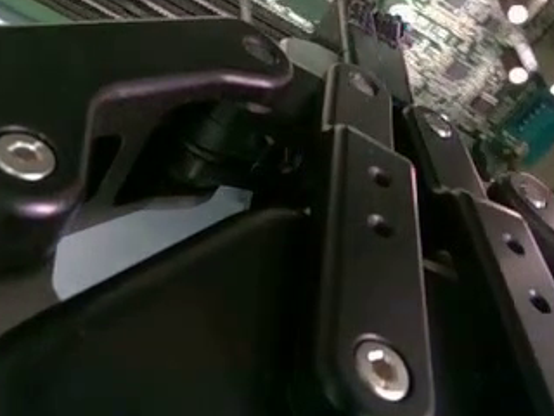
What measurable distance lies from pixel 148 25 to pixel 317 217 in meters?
0.042

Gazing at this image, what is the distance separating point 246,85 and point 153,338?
0.169ft

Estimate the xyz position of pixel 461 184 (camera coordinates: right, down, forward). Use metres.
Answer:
(0.031, -0.004, 0.116)

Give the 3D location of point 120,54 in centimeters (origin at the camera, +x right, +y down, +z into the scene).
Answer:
(-2.2, -2.2, 9.7)

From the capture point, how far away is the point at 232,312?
77 mm

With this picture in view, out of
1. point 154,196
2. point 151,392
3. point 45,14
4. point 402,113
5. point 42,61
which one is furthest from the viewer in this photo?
point 45,14

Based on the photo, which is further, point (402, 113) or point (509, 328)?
point (402, 113)

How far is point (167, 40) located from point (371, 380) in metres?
0.062

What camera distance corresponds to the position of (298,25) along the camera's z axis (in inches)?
8.78

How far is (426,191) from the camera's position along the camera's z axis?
0.371ft

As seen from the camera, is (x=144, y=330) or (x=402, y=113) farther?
(x=402, y=113)

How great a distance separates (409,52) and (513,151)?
0.179ft

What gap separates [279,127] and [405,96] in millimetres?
36

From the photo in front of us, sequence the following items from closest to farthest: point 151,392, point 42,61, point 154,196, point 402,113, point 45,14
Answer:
1. point 151,392
2. point 42,61
3. point 154,196
4. point 402,113
5. point 45,14

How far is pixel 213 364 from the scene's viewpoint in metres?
0.070

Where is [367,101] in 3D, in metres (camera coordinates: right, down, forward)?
(0.016, -0.019, 0.122)

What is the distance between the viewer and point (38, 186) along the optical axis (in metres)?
0.073

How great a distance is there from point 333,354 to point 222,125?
0.053 metres

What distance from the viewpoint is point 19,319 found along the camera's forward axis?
0.239 ft

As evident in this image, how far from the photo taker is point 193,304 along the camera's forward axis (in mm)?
75

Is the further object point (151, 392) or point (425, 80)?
point (425, 80)

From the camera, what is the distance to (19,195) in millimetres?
71

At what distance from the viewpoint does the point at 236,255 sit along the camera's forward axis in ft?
0.276
